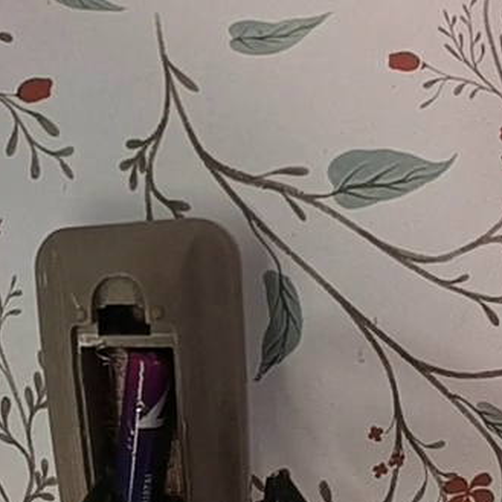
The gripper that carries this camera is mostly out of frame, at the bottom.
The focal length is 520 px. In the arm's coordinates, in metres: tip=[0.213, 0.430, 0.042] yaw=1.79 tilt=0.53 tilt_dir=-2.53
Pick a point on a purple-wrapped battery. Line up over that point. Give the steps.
Purple-wrapped battery: pixel (145, 411)
Spot straight below the gripper: (202, 471)
Offset right in the picture ≈ -0.012 m
Offset up in the picture ≈ 0.013 m
Picture right, in the arm's axes = (cos(yaw), sin(yaw)) = (cos(1.79), sin(1.79)) = (-0.217, 0.976)
Picture up, in the arm's axes = (-sin(yaw), cos(yaw)) = (-0.976, -0.217)
Move = offset right × picture right + offset up × picture up = -0.012 × (-0.217, 0.976) + 0.013 × (-0.976, -0.217) = (-0.010, -0.015) m
Target = tip + move = (0.213, 0.430) + (-0.010, -0.015) = (0.203, 0.415) m
Distance to move = √((-0.010)² + (-0.015)²) = 0.018 m
Lined up to begin with (within 0.02 m)? 0.018 < 0.02, so yes
